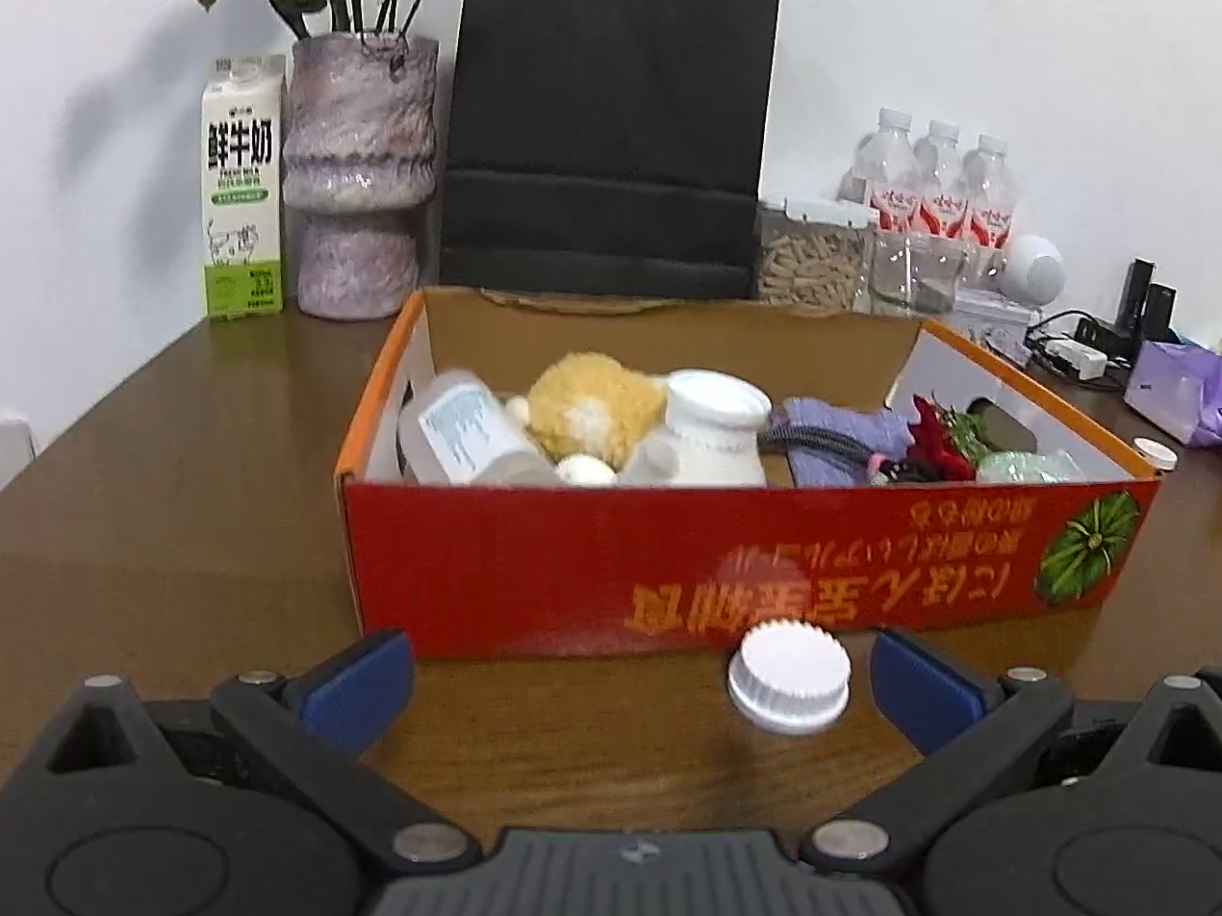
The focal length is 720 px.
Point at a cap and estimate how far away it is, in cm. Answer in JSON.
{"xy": [788, 676], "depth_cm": 22.1}
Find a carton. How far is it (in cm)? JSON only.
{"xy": [242, 186], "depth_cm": 51.7}
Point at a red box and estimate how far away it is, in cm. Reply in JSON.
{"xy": [743, 564], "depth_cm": 22.9}
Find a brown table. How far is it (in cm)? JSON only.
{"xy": [168, 505], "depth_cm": 29.4}
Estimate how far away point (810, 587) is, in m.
0.241
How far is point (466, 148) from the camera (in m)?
0.524
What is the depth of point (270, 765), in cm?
7.0
